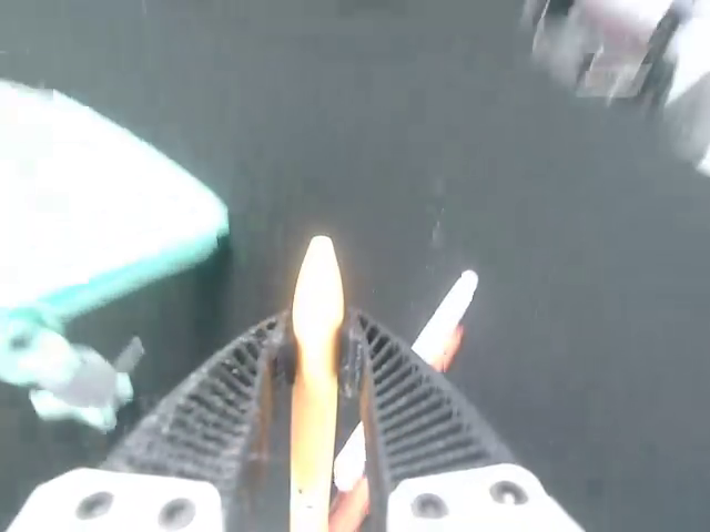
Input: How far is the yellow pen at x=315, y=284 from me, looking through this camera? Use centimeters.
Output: 12.5
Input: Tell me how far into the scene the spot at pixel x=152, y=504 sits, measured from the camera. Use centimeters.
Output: 7.2
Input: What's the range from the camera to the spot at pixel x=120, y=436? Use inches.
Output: 10.1
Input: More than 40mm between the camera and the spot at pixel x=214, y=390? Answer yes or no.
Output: Yes
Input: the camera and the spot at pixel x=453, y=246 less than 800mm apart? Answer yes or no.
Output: Yes
